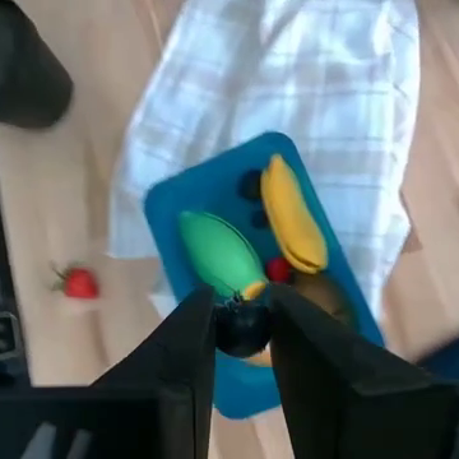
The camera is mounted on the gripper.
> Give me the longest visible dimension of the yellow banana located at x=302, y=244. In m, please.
0.091
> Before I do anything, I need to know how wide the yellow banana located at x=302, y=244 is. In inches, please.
1.3
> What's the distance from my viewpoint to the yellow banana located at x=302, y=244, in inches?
12.7
